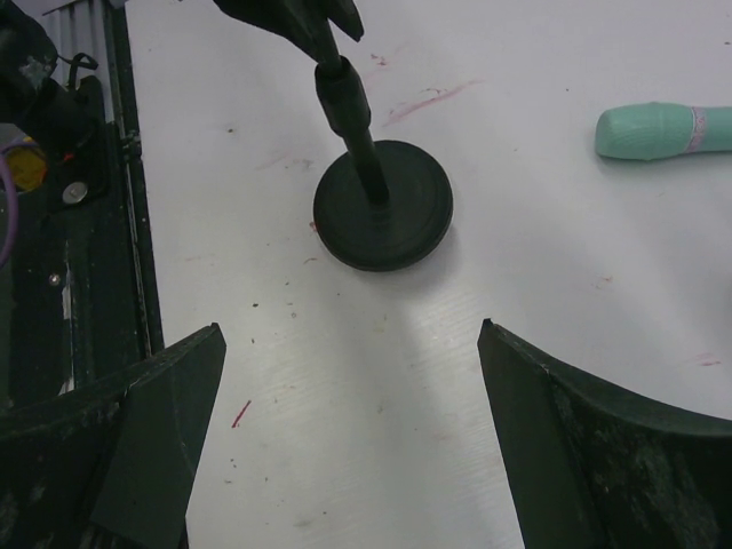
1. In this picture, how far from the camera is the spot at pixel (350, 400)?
33.7 cm
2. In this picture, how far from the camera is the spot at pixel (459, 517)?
29.2 cm
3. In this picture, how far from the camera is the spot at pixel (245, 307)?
38.7 cm
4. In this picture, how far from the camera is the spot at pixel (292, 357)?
36.0 cm
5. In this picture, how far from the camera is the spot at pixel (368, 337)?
35.6 cm
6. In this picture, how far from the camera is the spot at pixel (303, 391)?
34.7 cm
